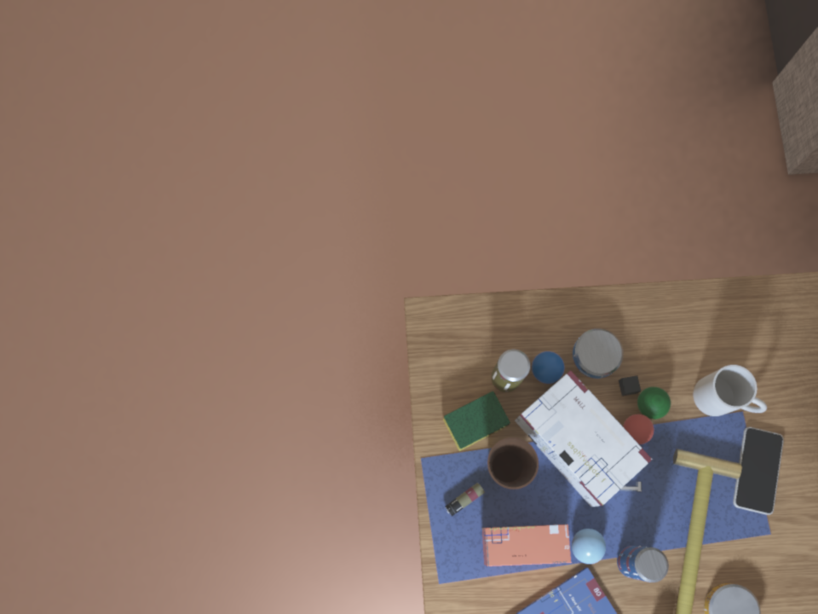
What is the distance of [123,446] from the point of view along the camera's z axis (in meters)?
2.435

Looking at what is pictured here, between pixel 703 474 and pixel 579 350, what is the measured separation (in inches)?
11.64

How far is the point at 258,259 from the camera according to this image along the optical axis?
8.393 feet

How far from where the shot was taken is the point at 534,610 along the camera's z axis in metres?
1.523

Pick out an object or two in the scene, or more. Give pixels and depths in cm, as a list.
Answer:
- cup (513, 463): 158.6 cm
- sponge (476, 420): 156.9 cm

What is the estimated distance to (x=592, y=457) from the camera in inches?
59.01

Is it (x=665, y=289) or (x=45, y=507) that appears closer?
(x=665, y=289)

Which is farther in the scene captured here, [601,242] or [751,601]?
[601,242]

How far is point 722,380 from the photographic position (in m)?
1.621

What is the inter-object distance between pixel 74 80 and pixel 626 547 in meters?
2.071

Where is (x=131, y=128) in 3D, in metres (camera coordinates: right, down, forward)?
(-0.804, -0.518, 2.652)

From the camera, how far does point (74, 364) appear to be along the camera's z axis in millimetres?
2487

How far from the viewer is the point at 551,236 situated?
2575 millimetres

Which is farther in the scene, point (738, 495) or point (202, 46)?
point (202, 46)

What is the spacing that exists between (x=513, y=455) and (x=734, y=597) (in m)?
0.425

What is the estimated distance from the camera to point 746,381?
1.543 meters

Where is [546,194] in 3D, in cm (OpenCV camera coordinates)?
(39.2, -32.2, 260.5)

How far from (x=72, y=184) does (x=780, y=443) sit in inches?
78.36
